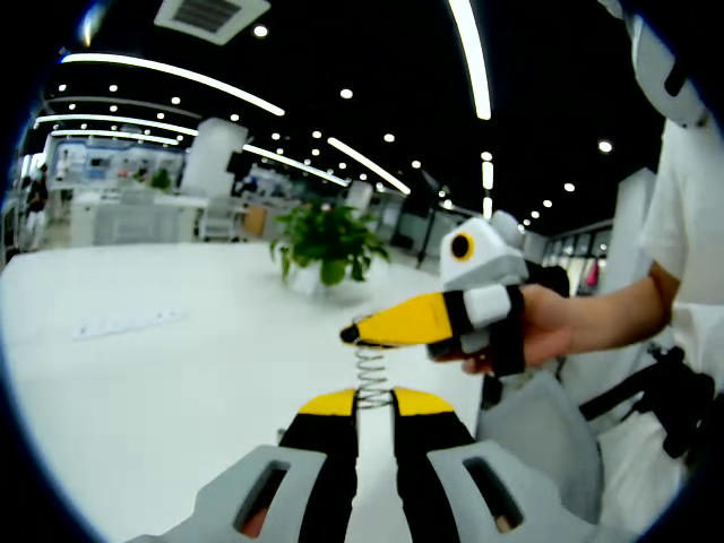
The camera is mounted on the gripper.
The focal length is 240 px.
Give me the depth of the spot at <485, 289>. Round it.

Depth: 0.14 meters.

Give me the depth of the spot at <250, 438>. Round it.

Depth: 0.22 meters.

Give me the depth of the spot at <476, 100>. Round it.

Depth: 1.69 meters.

